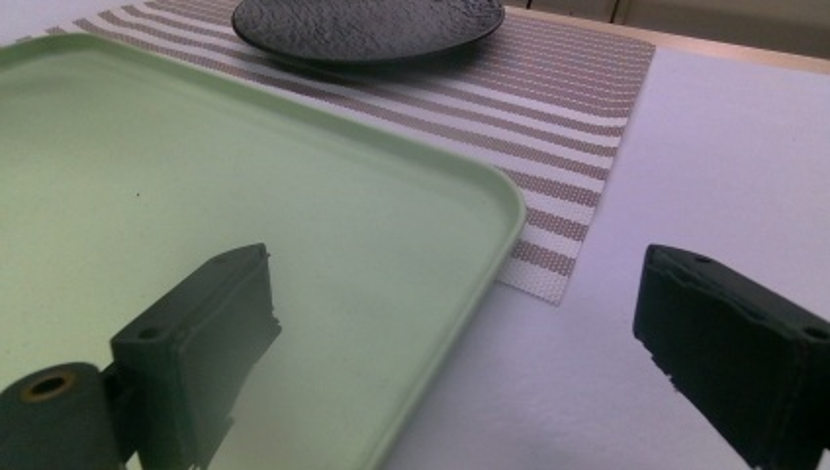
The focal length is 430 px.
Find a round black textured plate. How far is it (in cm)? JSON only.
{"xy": [335, 32], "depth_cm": 32.3}
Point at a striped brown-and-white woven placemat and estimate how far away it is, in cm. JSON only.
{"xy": [525, 108], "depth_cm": 25.6}
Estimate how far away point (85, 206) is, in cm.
19.3
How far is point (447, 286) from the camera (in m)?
0.161
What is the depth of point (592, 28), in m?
0.347
